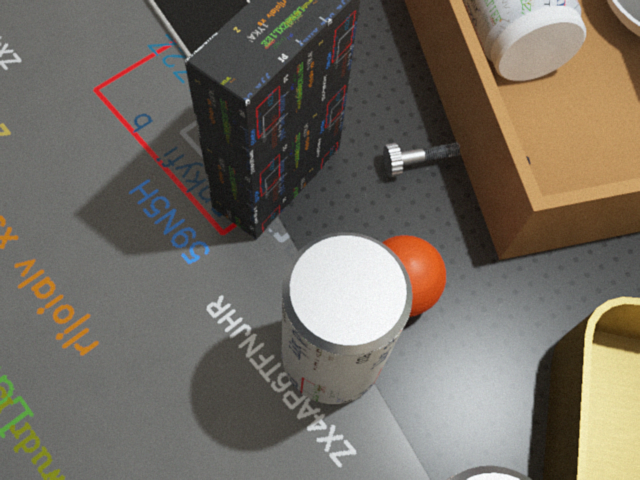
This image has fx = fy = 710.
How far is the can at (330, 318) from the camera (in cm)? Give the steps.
True span ≈ 6.2 cm
Edges: (282, 318), (407, 318)
Span in pixels = 407 - 282 = 125 px
Depth = focal length * true span / span in pixels = 710 * 6.2 / 125 = 35.2 cm
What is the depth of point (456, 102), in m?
0.522
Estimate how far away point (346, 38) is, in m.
0.407
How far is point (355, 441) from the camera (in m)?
0.441
